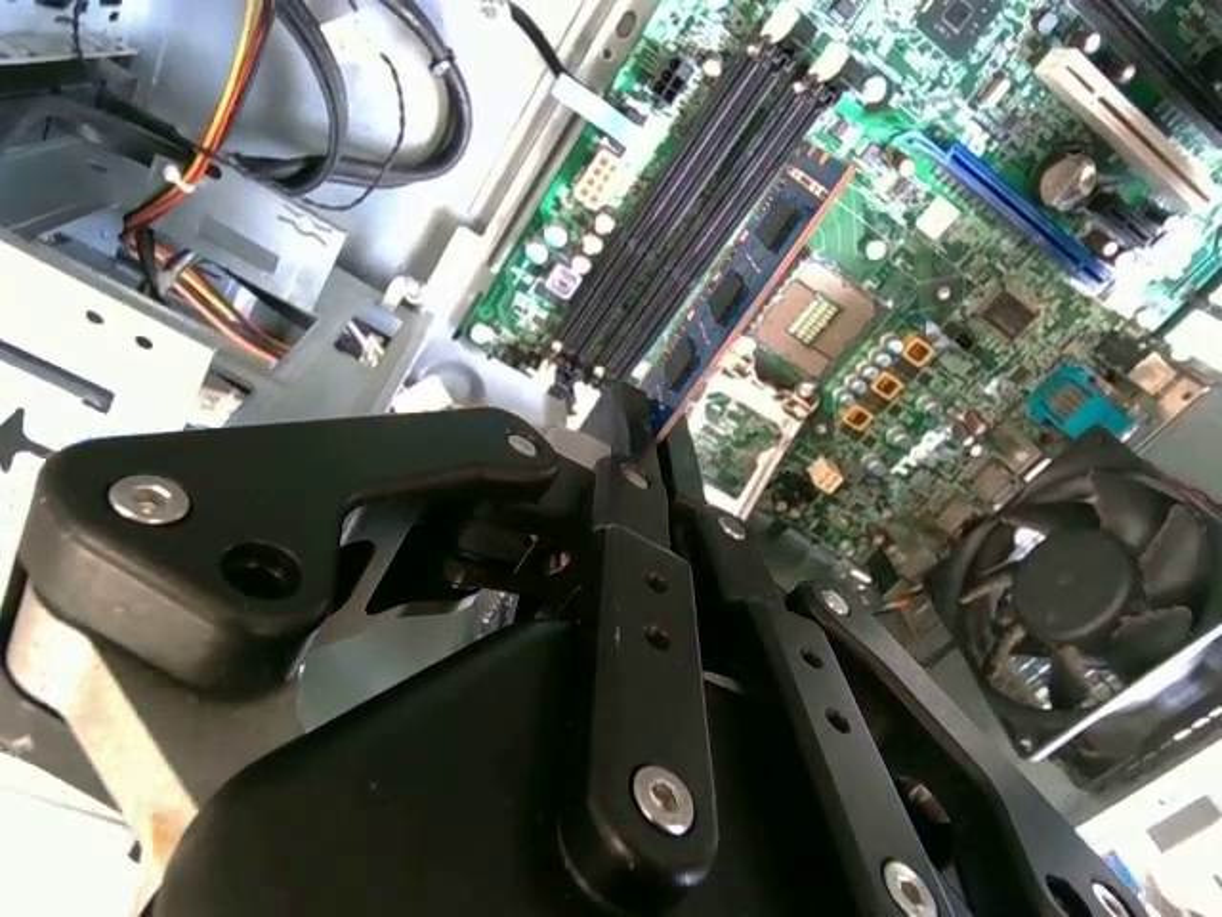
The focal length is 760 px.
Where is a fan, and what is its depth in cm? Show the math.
Location: (1083, 583)
Edges: (968, 659), (1193, 500)
Apparent size = √((1193 − 968)² + (659 − 500)²) = 276 px
Real size ≈ 9.2 cm
Depth = focal length × real size / apparent size = 760 × 9.2 / 276 = 25.3 cm
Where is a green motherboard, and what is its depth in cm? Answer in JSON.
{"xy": [978, 297], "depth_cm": 30.7}
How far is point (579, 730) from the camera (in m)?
0.069
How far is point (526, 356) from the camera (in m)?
0.313
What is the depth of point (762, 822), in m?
0.073
